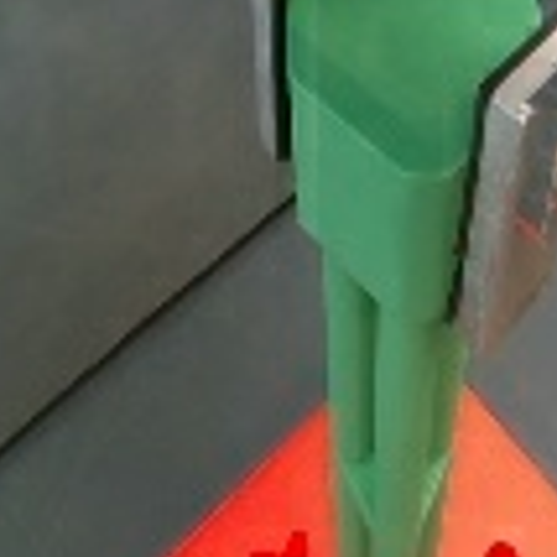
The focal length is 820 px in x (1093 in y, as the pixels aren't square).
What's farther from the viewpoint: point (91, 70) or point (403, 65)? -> point (91, 70)
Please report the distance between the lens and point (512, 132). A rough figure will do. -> 0.11 metres
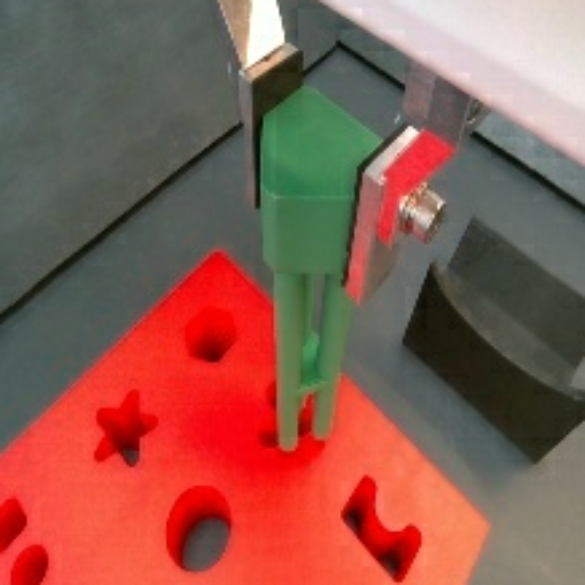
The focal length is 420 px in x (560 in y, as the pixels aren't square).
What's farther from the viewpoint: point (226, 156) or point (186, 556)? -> point (226, 156)
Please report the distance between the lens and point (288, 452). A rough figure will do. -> 0.25 metres
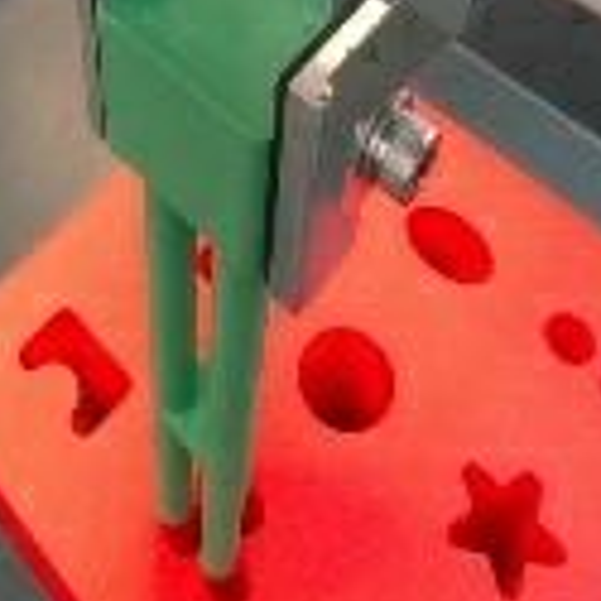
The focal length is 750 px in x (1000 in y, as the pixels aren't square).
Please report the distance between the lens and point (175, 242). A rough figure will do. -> 0.16 metres
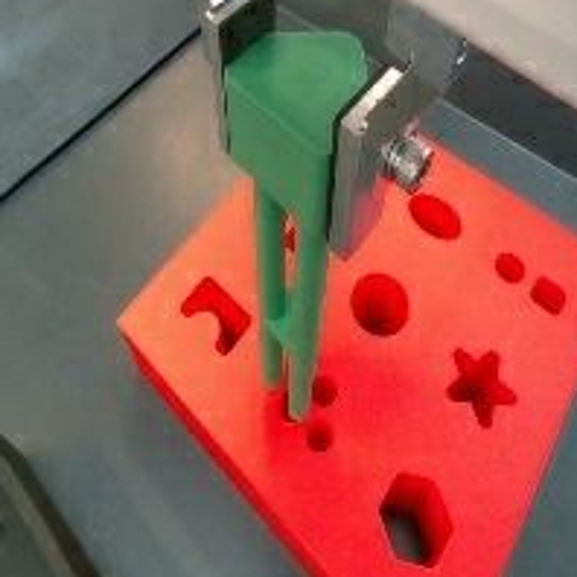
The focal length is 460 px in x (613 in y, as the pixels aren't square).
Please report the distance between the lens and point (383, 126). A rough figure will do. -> 0.11 metres
